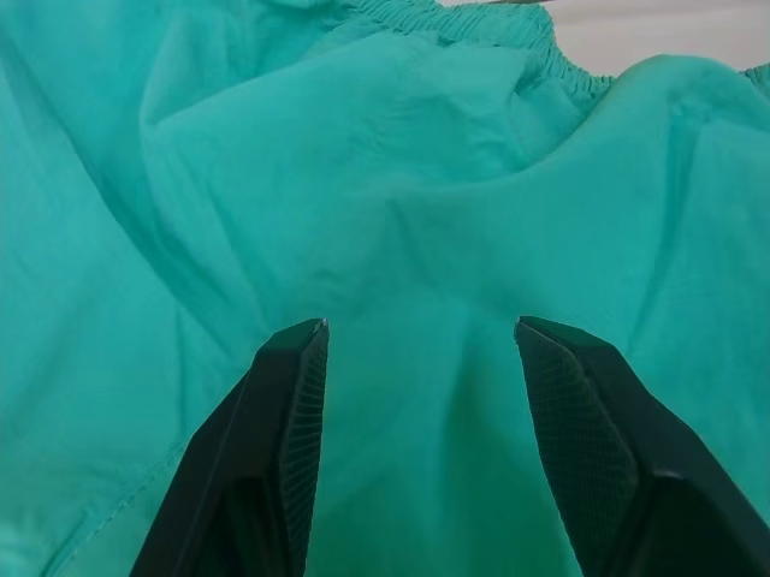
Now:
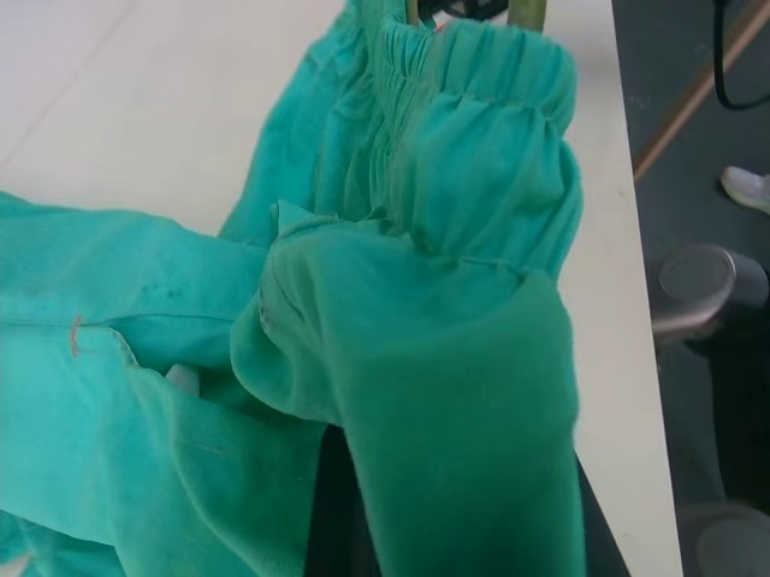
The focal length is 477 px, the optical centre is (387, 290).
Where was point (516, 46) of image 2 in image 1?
moved
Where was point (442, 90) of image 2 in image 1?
moved
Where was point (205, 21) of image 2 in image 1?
out of view
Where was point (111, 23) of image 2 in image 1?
out of view
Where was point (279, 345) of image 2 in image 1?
moved
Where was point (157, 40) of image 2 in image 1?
out of view
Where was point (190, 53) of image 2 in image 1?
out of view
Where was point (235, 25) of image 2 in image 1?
out of view
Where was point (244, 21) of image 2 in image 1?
out of view
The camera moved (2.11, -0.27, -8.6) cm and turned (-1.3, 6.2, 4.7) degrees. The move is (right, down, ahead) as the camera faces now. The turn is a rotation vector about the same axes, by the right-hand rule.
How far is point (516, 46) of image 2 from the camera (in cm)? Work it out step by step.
Match in image 1: it moved, so can't triangulate
Depth by eye: about 7.0 cm
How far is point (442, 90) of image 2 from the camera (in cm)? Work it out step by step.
Match in image 1: it moved, so can't triangulate
Depth by eye: about 7.5 cm
